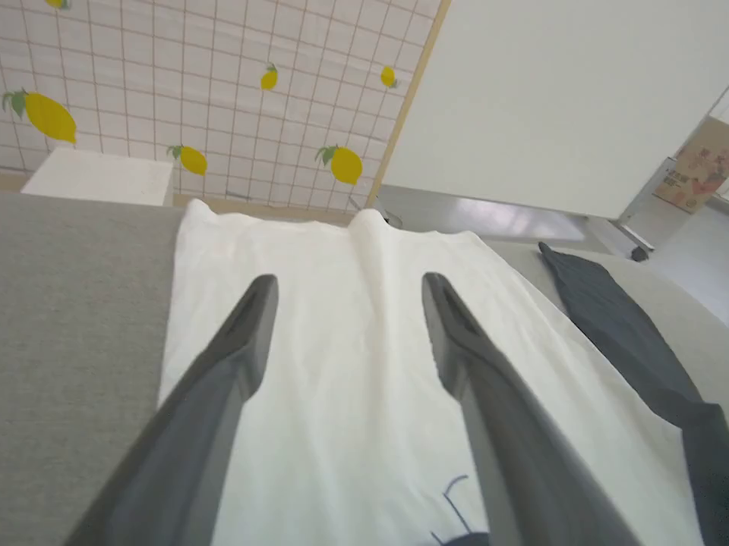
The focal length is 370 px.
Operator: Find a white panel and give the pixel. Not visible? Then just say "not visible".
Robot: x=579, y=99
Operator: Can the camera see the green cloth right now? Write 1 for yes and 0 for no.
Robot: 0
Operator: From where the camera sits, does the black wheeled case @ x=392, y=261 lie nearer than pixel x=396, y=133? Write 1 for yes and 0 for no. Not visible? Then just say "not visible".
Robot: not visible
